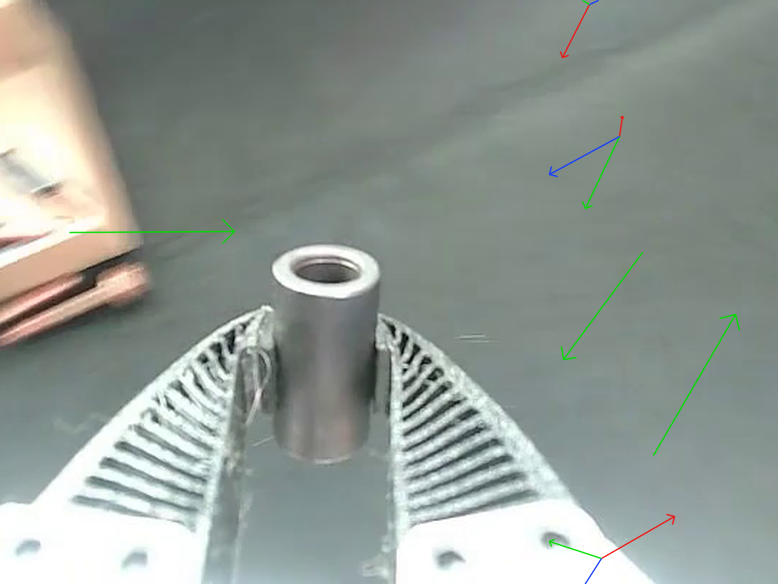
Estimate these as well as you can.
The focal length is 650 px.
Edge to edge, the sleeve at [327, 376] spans 1.9 cm.
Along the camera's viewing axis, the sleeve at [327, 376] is 12.2 cm out.
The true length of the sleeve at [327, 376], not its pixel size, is 4.3 cm.
